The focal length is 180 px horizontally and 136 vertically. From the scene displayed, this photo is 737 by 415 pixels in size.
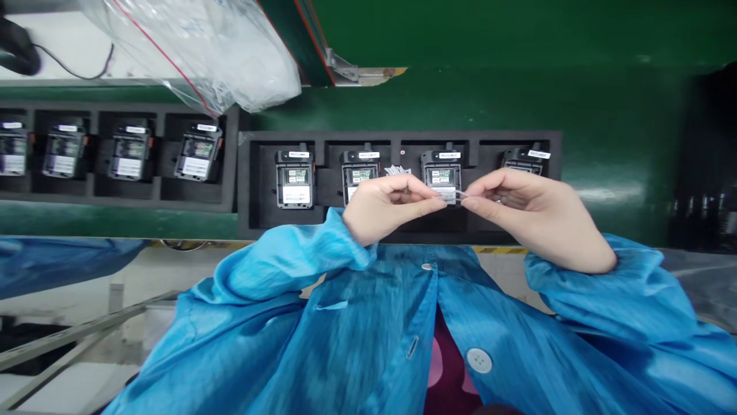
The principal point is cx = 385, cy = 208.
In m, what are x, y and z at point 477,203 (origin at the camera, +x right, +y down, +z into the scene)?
(0.081, -0.006, 0.158)

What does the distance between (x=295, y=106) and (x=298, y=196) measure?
0.729ft

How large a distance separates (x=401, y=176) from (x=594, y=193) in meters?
0.35

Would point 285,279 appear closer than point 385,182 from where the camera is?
No

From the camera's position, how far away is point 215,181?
0.984ft

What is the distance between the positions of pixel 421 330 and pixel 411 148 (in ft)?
1.00

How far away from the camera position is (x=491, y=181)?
158 millimetres

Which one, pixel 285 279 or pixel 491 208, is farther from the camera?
pixel 285 279

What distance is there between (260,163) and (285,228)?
0.635ft

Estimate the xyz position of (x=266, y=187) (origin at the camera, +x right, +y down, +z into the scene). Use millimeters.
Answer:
(-199, -47, 302)

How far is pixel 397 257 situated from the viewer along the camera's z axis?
317mm

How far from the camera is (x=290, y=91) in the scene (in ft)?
0.86

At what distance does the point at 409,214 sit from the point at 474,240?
0.20 meters

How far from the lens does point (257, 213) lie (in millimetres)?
306

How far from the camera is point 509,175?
0.15 metres

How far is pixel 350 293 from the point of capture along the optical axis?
0.23m

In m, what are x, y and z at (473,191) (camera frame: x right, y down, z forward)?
(0.080, -0.021, 0.164)

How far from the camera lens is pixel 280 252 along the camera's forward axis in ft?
0.60

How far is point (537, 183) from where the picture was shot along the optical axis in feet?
0.46

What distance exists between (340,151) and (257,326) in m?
0.30
